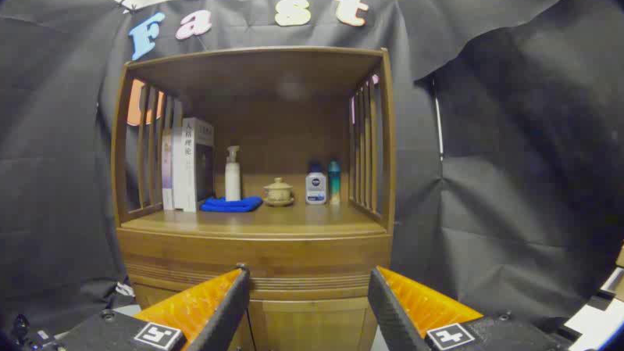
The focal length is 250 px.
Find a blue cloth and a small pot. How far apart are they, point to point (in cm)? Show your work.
Blue cloth: pixel (216, 204), depth ~ 61.9 cm
Small pot: pixel (276, 191), depth ~ 69.9 cm
Offset across the image ~ 15.2 cm
Depth offset = 69.9 - 61.9 = 8.0 cm
Straight-line distance = sqrt(offset across the image**2 + depth offset**2) = sqrt(15.2**2 + 8.0**2) = 17.2 cm
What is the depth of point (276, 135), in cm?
76.8
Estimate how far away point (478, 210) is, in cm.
77.9
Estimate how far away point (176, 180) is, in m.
0.594
